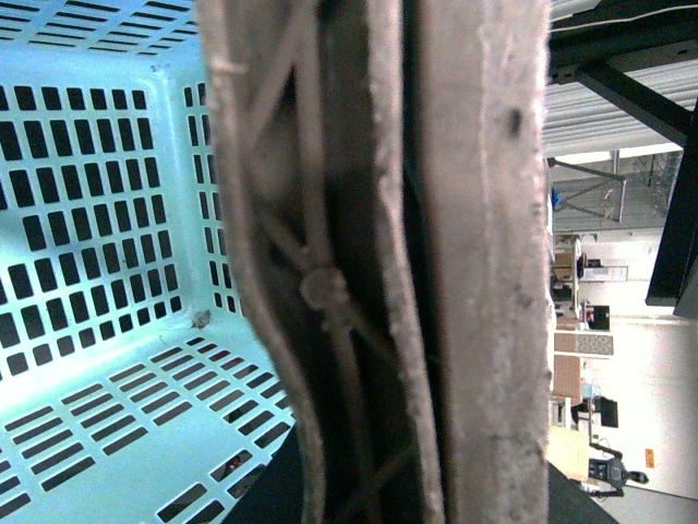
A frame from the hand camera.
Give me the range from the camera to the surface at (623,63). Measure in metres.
around 0.663 m

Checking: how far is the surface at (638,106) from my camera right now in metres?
around 0.606 m

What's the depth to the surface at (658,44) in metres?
around 0.628 m

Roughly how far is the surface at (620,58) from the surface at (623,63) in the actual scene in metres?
around 0.013 m

